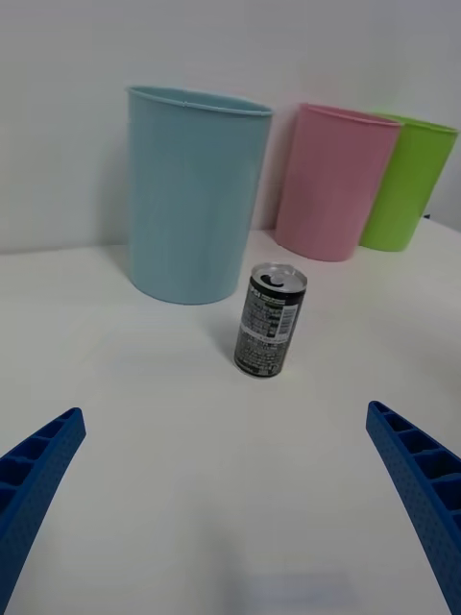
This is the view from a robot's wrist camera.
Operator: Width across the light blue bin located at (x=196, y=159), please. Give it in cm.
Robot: The light blue bin located at (x=196, y=159): about 14.2 centimetres.
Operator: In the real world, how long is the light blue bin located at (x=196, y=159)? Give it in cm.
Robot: 26.7 centimetres.
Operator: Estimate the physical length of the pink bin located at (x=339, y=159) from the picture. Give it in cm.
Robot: It's 26.4 centimetres long.
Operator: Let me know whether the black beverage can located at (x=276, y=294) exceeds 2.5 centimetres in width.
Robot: Yes.
